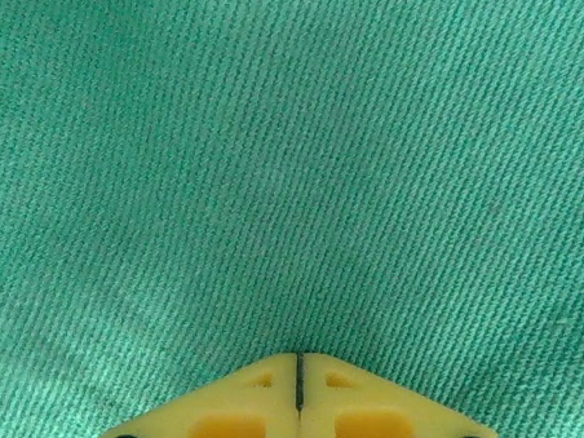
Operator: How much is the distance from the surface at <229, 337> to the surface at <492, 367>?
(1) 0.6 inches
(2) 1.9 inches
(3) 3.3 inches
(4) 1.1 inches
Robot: 2
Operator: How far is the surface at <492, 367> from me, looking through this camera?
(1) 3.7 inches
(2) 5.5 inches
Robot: 1
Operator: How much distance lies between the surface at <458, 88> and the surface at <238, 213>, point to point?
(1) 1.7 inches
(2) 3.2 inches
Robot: 1
